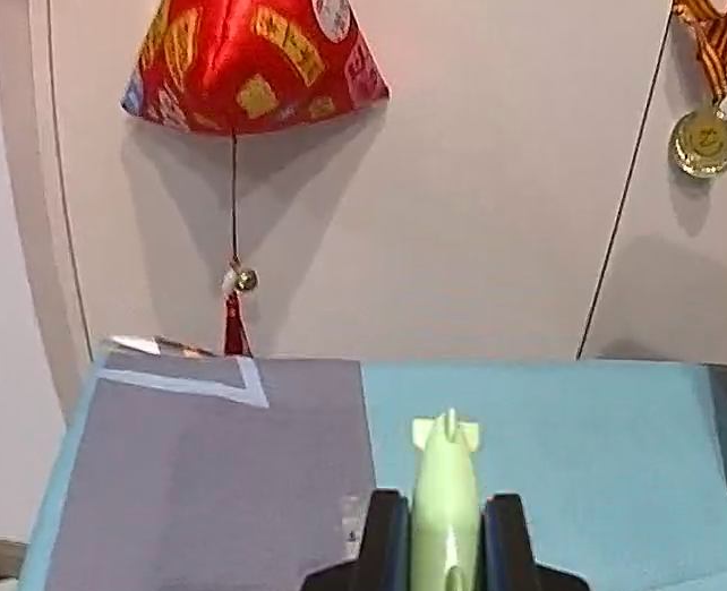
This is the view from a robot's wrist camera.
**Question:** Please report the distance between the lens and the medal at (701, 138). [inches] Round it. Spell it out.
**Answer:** twenty-two inches

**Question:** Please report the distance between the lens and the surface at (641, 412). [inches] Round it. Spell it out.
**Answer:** seventeen inches

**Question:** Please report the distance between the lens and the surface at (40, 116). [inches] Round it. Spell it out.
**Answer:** twenty-two inches

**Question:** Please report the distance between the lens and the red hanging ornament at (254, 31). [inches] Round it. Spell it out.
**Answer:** sixteen inches

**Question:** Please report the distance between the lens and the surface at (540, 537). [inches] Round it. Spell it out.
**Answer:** thirteen inches

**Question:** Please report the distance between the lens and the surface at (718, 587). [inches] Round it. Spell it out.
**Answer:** twelve inches

